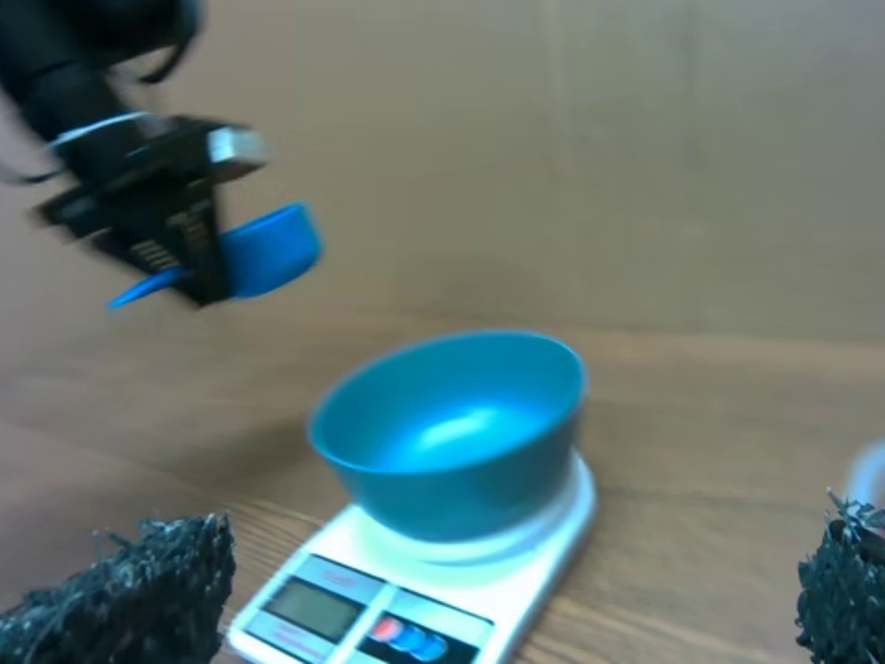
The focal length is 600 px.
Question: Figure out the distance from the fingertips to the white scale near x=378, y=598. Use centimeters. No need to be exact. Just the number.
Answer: 27

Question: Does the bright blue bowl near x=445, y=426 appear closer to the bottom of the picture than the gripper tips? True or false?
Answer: False

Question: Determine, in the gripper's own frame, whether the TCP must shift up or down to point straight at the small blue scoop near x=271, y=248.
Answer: down

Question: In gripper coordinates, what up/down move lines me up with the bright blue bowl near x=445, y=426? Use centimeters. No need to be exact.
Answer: down by 17

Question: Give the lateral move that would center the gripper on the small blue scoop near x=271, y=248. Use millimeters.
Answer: left by 178

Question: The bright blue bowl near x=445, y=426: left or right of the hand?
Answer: left

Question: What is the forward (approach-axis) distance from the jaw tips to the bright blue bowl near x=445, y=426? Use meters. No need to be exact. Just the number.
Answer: 0.29

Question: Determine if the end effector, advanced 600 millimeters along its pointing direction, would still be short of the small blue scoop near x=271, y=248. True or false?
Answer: False

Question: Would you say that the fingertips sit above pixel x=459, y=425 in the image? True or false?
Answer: False

